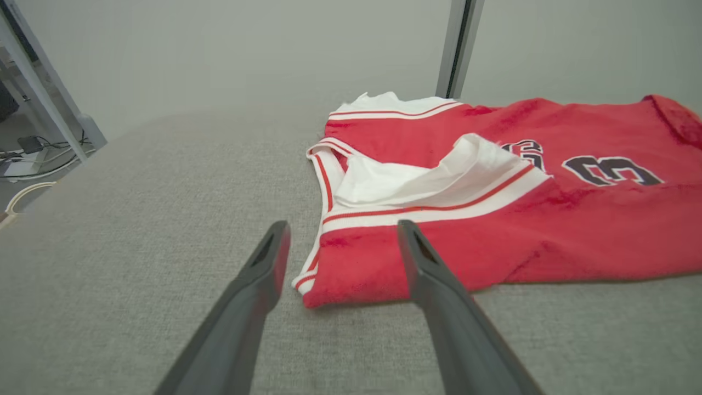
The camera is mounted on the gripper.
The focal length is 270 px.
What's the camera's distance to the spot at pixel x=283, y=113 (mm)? approximately 342 mm
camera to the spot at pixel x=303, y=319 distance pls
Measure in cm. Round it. approximately 14 cm
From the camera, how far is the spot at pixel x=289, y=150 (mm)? approximately 260 mm
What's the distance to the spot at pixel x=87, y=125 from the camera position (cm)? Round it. approximately 71 cm
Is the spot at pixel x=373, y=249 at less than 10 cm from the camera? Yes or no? no
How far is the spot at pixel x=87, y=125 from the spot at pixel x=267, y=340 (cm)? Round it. approximately 96 cm
